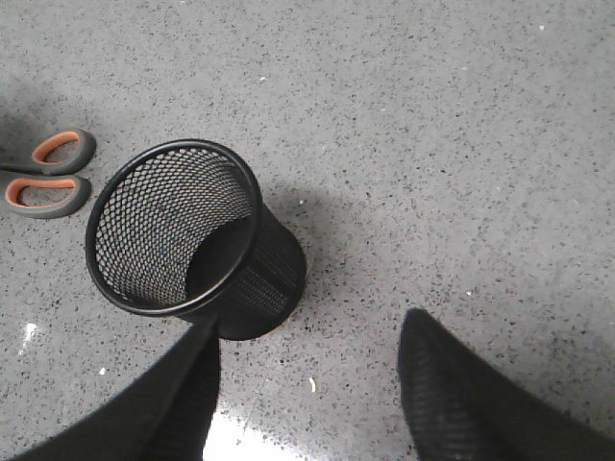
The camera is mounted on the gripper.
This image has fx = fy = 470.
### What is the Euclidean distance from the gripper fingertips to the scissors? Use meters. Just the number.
0.365

